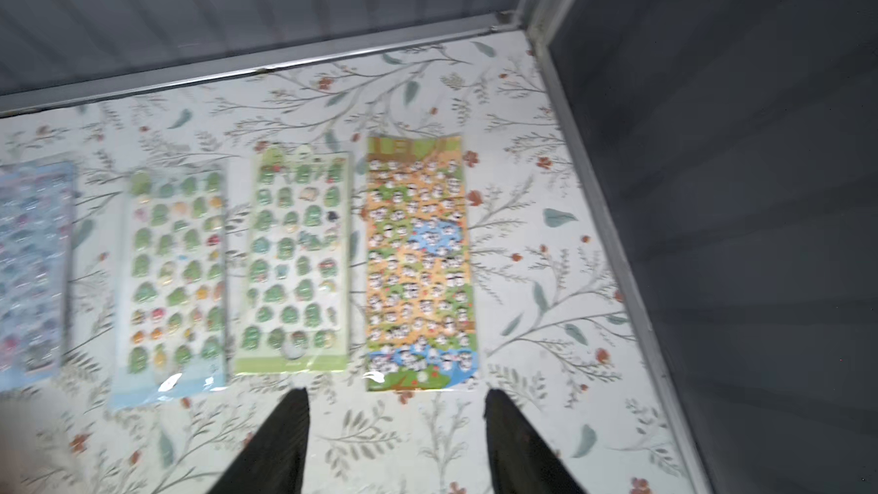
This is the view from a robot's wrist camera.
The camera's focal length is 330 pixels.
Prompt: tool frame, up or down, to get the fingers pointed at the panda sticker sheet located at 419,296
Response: It's down.

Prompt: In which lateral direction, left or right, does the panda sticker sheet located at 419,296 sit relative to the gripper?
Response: My answer: right.

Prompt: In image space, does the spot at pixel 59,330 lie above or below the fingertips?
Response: The spot at pixel 59,330 appears above the fingertips in the picture.

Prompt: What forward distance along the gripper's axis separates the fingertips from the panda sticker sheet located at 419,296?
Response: Estimated 7.0 in.

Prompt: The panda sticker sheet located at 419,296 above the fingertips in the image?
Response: Yes.

